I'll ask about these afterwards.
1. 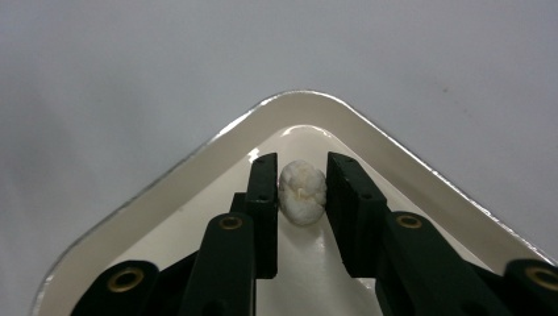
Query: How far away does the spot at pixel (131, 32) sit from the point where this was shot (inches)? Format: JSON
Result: {"value_in": 8}
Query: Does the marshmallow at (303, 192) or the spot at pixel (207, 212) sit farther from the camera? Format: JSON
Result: {"value": "spot at pixel (207, 212)"}
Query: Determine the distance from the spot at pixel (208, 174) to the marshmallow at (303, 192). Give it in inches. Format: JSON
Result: {"value_in": 2}
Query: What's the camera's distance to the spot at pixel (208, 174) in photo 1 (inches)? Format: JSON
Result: {"value_in": 5}
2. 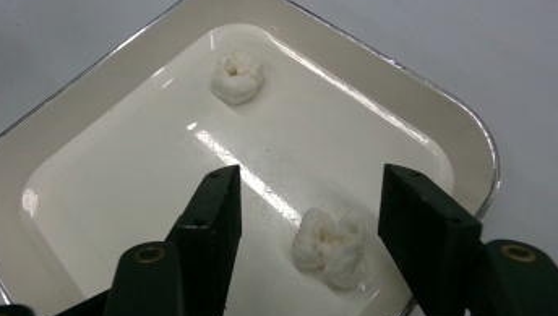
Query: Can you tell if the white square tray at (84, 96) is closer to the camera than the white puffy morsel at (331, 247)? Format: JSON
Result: {"value": false}
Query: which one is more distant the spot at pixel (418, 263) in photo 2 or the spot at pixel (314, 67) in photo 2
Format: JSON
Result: {"value": "spot at pixel (314, 67) in photo 2"}
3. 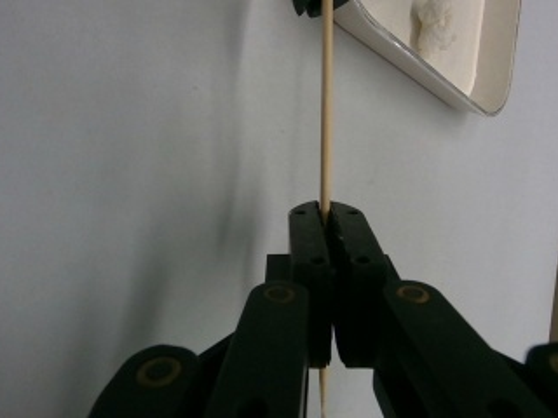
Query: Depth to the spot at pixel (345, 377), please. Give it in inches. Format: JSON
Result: {"value_in": 6}
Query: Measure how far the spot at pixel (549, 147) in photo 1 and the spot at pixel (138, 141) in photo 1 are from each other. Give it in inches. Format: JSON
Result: {"value_in": 8}
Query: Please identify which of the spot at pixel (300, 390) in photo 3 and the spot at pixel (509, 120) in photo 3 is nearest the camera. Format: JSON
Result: {"value": "spot at pixel (300, 390) in photo 3"}
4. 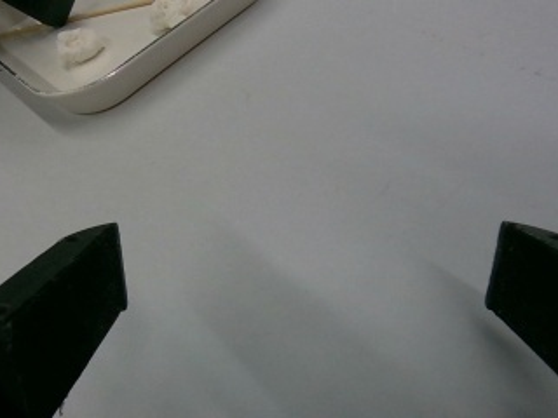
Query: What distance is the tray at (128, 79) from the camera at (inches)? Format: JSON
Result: {"value_in": 7}
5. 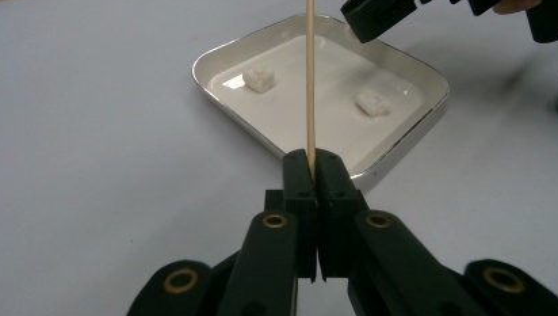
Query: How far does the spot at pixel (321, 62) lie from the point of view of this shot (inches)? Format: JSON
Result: {"value_in": 10}
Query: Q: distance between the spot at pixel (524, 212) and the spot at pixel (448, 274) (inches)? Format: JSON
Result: {"value_in": 7}
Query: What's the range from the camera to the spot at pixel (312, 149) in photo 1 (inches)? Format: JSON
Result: {"value_in": 5}
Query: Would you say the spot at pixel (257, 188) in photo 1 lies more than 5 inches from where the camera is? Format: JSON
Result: {"value": false}
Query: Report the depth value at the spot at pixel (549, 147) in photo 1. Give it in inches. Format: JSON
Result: {"value_in": 5}
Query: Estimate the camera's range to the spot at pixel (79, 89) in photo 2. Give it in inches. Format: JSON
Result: {"value_in": 6}
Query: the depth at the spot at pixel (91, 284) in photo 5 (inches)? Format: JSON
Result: {"value_in": 5}
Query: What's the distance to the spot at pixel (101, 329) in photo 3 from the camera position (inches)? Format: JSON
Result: {"value_in": 4}
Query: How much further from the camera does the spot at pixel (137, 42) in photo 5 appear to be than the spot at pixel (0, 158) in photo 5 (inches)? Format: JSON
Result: {"value_in": 3}
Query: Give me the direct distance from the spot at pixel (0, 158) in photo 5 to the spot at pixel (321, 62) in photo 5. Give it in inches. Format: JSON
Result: {"value_in": 9}
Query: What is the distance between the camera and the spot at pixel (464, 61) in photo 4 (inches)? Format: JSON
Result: {"value_in": 6}
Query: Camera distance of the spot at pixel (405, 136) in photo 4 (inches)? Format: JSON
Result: {"value_in": 6}
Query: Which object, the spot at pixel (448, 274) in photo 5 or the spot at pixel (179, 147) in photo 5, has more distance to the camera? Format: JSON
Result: {"value": "spot at pixel (179, 147) in photo 5"}
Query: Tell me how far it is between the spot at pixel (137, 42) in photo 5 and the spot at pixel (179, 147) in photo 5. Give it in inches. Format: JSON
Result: {"value_in": 5}
